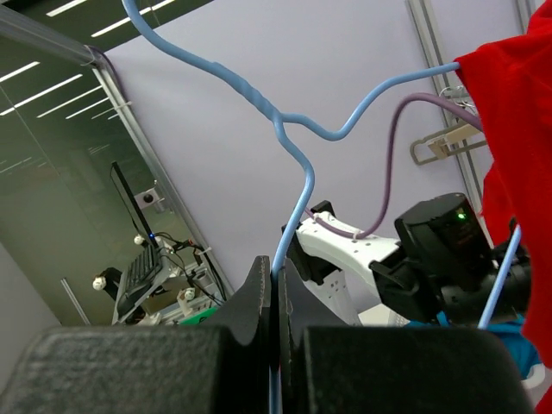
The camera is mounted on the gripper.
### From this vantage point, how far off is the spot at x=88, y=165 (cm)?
215.9 centimeters

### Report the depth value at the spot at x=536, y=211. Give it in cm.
24.0 centimeters

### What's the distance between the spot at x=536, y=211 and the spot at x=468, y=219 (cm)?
4.7 centimeters

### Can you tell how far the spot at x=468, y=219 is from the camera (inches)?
10.9 inches

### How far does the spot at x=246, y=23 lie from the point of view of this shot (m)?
0.798 meters

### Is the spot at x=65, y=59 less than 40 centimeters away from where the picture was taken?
no

